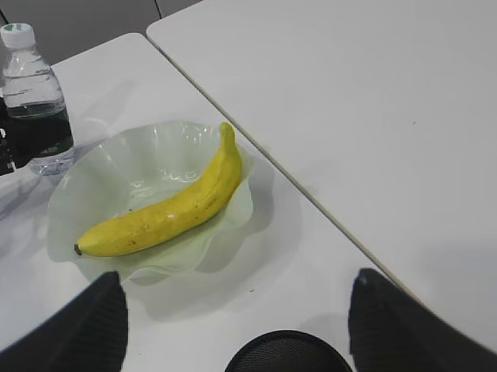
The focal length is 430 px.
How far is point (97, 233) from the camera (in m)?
0.434
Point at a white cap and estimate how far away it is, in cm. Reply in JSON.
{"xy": [17, 35], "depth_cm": 44.4}
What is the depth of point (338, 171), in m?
0.503
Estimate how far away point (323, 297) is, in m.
0.400
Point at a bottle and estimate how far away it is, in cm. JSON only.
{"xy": [32, 95], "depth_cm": 47.5}
